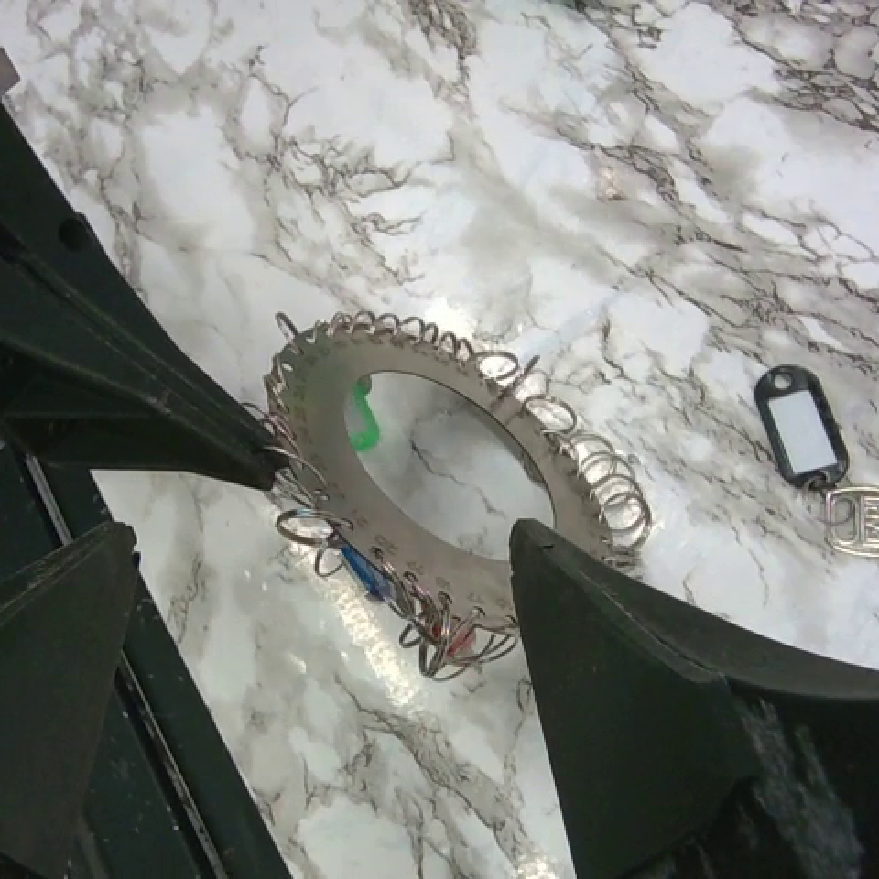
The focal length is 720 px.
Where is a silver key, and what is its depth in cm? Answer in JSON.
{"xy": [868, 522], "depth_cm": 25.2}
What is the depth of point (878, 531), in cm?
25.0
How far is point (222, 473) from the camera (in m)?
0.201
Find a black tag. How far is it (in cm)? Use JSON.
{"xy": [808, 447], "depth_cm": 26.2}
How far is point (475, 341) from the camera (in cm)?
32.6
